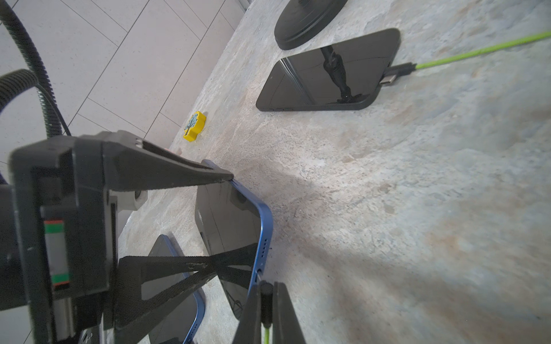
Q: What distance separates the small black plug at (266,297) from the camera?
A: 8.7 centimetres.
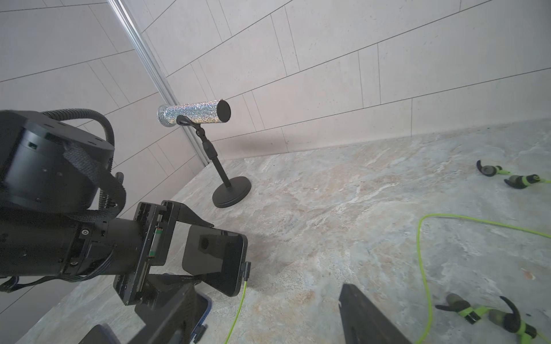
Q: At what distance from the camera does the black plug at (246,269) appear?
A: 23.1 centimetres.
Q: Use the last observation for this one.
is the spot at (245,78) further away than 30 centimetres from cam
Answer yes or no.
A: Yes.
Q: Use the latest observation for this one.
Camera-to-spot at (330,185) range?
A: 41.4 centimetres.
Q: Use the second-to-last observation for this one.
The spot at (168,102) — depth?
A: 50.0 centimetres.
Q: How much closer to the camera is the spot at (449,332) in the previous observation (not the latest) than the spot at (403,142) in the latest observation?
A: 35.2 centimetres.
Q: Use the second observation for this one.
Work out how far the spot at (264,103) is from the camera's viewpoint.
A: 58.0 centimetres.
